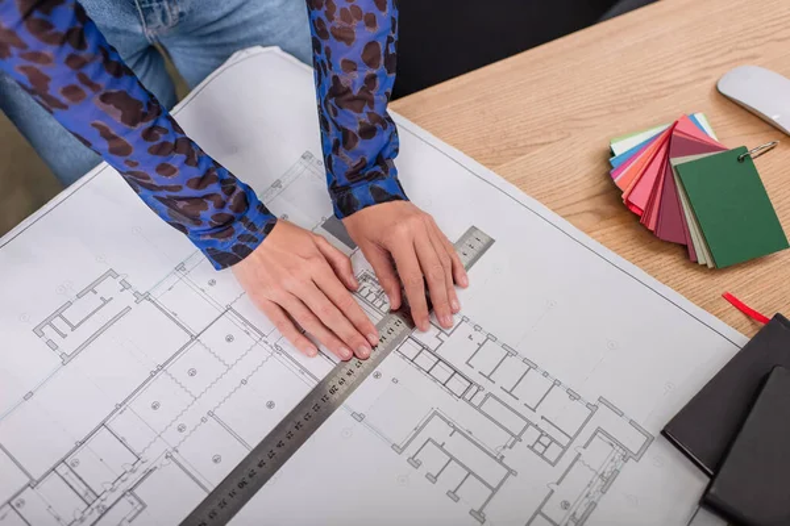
how far away is the color sample swatch at (697, 192) from the camera in this shot
A: 769mm B: 1283mm C: 2139mm D: 461mm
A
Does the color sample swatch at (697, 192) measure less than 80mm from side to side?
A: Yes B: No
B
What is the longest dimension of the color sample swatch at (697, 192)?
A: 82mm B: 38mm C: 18mm D: 177mm
D
